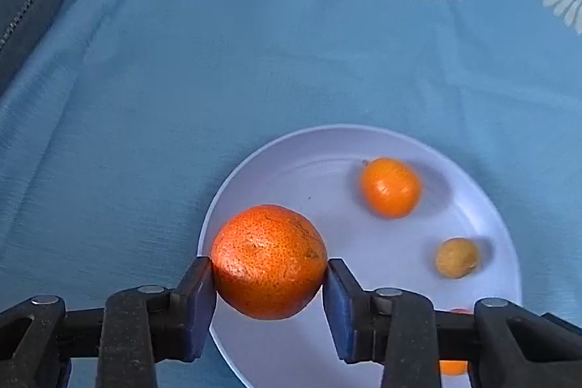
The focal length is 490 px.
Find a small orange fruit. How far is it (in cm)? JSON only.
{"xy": [269, 256], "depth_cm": 13.0}
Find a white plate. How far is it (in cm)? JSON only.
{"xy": [309, 171], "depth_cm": 30.4}
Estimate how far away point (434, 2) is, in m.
0.43
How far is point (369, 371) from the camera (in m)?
0.24
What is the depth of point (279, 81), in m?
0.35
